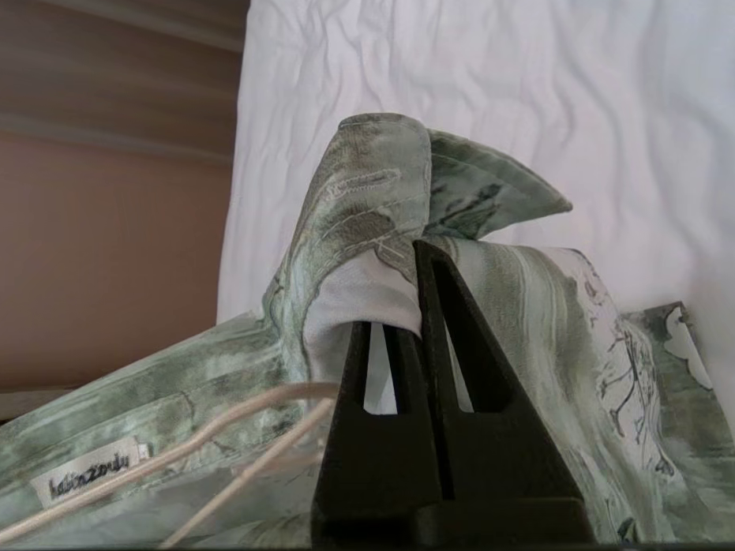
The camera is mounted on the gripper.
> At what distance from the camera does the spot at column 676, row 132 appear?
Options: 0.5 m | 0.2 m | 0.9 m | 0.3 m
0.3 m
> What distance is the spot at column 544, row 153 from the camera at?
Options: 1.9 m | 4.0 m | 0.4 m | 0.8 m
0.4 m
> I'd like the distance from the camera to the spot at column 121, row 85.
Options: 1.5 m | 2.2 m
1.5 m
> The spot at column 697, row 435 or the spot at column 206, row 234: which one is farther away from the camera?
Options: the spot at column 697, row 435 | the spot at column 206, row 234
the spot at column 206, row 234
